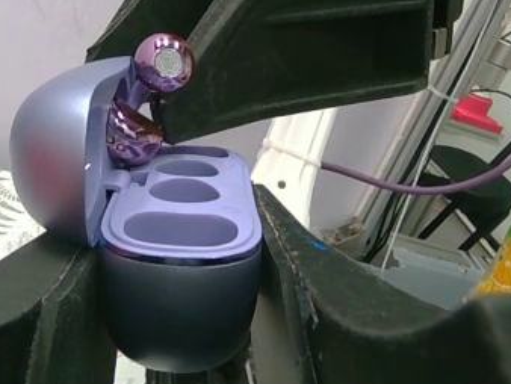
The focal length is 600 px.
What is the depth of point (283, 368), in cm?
8.0
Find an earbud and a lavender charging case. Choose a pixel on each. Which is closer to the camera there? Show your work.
Earbud: at (164, 59), depth ≈ 12.9 cm
Lavender charging case: at (174, 230), depth ≈ 9.9 cm
Comparison: 9.9 < 12.9
Closer to the camera: lavender charging case
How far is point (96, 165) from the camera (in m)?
0.097
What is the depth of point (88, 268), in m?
0.094
